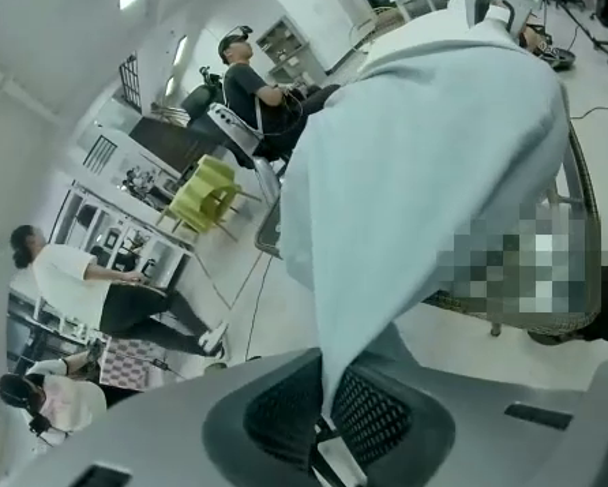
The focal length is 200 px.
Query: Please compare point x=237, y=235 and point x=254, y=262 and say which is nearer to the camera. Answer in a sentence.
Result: Checking point x=237, y=235 against point x=254, y=262, the one with less depth is point x=254, y=262.
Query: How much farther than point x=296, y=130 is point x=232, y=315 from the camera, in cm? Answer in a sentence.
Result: With point x=296, y=130 set to zero depth, point x=232, y=315 sits at 43 cm.
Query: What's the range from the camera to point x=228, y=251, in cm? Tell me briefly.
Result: Looking through the camera, point x=228, y=251 is about 216 cm away.
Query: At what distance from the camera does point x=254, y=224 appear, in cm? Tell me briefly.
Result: By my estimate, point x=254, y=224 is 206 cm from the camera.
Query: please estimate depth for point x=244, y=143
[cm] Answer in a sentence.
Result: The distance from the camera to point x=244, y=143 comes out to 127 cm.
